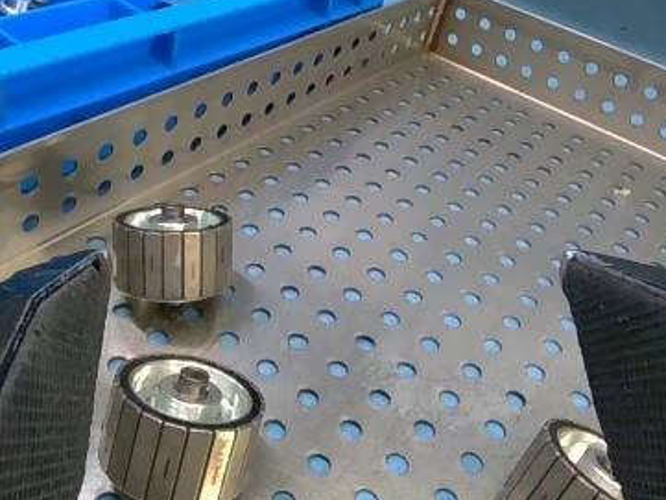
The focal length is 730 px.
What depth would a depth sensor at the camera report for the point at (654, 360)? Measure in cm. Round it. 8 cm
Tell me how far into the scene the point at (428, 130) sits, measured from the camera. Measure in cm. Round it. 34 cm
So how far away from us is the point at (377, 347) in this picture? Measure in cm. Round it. 22 cm
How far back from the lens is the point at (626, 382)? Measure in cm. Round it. 9 cm
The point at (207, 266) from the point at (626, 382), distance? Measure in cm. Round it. 13 cm
